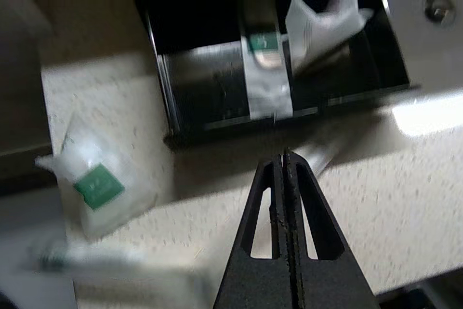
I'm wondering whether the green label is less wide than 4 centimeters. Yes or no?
yes

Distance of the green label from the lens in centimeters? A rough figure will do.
24 centimeters

